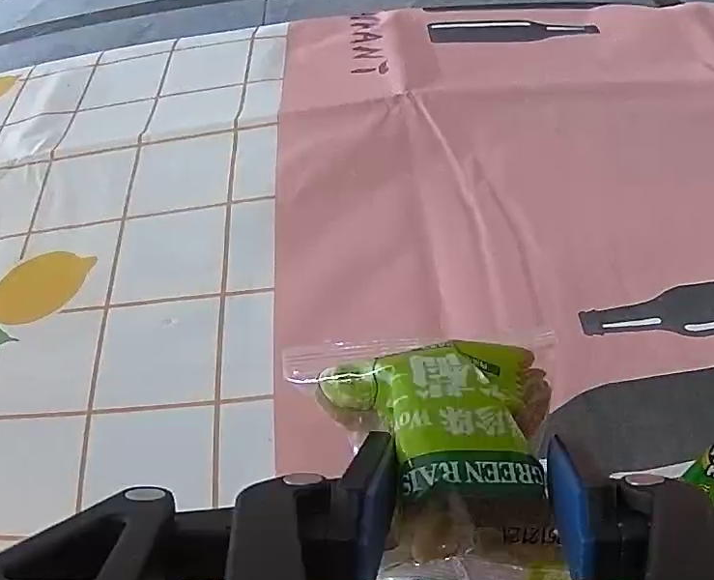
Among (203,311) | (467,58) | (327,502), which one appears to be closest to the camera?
(327,502)

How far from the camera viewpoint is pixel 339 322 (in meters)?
0.267

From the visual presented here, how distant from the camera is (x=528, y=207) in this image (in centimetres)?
29.7

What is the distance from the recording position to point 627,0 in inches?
49.08

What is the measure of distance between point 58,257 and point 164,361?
0.277 feet

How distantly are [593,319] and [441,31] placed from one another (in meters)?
0.214

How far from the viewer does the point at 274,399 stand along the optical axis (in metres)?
0.248

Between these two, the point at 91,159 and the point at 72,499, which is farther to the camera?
the point at 91,159

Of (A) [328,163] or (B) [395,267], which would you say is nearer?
(B) [395,267]

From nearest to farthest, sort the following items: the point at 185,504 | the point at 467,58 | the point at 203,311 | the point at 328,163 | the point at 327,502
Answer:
the point at 327,502 → the point at 185,504 → the point at 203,311 → the point at 328,163 → the point at 467,58

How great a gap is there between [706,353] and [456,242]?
0.108 meters

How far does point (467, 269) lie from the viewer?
0.910 ft

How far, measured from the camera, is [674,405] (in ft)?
0.752

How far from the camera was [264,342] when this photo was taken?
0.868ft

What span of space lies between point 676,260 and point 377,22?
0.766 ft

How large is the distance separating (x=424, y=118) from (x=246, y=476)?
0.628 ft

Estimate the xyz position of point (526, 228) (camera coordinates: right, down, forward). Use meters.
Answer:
(0.069, -0.025, 0.289)

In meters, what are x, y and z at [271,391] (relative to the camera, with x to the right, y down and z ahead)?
(-0.031, 0.035, 0.250)

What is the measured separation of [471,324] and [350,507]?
16.1 cm

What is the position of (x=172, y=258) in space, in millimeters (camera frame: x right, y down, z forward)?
(-78, -13, 296)

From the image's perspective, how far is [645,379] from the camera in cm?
23.8

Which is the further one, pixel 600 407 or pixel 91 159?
pixel 91 159

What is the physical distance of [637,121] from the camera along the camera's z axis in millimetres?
329
